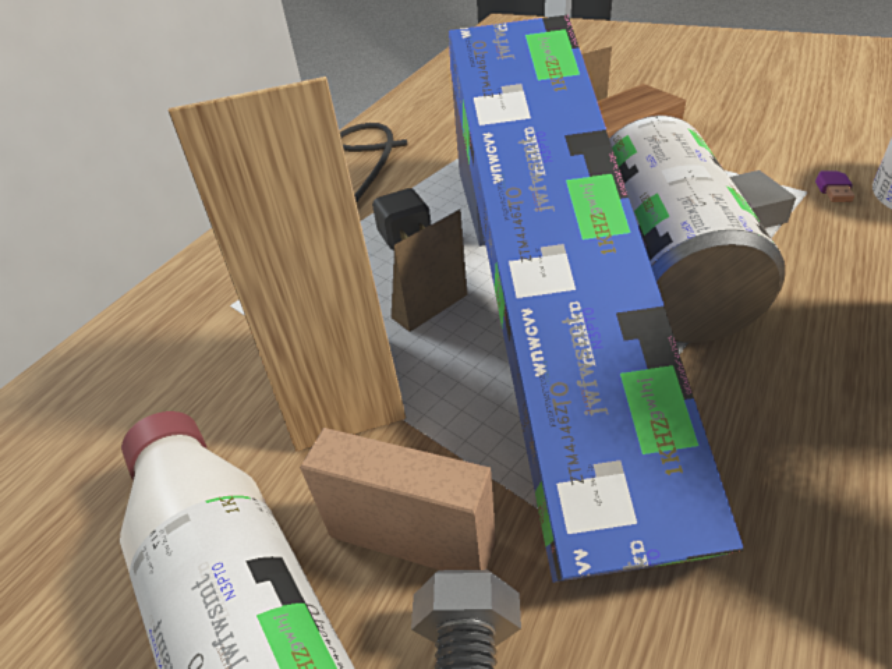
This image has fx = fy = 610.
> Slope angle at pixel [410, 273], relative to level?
90°
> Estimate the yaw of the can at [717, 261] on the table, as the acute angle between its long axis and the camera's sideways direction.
89°
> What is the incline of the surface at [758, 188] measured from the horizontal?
0°
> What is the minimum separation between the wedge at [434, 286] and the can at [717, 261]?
78 millimetres
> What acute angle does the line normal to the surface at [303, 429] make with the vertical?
79°
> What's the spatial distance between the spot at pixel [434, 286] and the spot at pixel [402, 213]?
68 millimetres
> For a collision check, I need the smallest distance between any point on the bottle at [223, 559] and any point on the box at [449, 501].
15 millimetres
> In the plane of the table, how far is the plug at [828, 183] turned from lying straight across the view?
82°
